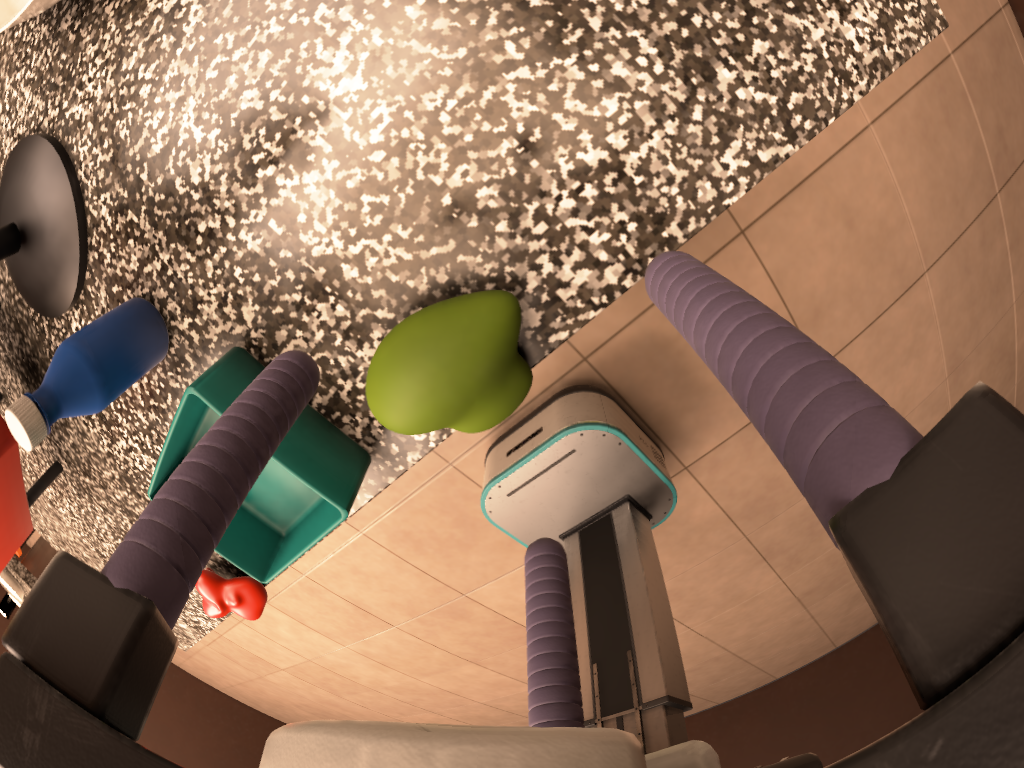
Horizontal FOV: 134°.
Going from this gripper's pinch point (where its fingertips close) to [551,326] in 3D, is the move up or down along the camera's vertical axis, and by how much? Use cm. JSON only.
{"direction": "up", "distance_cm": 4.2}

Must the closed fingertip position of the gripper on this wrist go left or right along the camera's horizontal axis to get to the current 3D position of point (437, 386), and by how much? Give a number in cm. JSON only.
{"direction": "left", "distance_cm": 3.2}

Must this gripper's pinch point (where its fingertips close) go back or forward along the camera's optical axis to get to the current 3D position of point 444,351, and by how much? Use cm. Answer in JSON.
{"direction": "forward", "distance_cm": 6.3}

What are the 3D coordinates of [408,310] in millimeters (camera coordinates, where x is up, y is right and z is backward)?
(43, -60, -248)

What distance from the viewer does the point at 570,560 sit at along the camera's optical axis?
120.0cm

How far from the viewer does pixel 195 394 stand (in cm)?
21.2

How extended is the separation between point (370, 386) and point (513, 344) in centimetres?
7.6

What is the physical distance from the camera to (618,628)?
0.908m

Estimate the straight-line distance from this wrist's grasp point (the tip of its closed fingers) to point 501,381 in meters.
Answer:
0.092

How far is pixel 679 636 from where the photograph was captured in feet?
7.107

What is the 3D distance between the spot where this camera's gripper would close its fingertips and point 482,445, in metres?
1.336

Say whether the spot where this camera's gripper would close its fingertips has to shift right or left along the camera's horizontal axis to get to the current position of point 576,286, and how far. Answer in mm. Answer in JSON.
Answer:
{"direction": "right", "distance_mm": 39}

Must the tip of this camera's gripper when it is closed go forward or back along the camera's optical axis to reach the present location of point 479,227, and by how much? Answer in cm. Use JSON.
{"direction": "forward", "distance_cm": 8.2}

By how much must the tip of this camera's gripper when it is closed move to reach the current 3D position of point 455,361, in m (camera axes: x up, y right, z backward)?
(0.020, -0.023, -0.064)

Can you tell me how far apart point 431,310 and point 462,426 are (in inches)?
2.58

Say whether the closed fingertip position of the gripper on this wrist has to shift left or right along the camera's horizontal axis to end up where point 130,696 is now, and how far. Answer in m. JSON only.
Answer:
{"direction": "left", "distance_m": 0.056}

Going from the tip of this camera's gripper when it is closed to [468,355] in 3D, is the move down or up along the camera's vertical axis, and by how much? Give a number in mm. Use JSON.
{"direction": "up", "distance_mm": 22}

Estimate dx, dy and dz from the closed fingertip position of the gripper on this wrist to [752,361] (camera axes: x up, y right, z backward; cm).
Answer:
(1.2, 4.0, 8.1)

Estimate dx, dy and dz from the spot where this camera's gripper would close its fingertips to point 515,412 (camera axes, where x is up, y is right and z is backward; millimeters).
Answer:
(-81, 15, -1246)
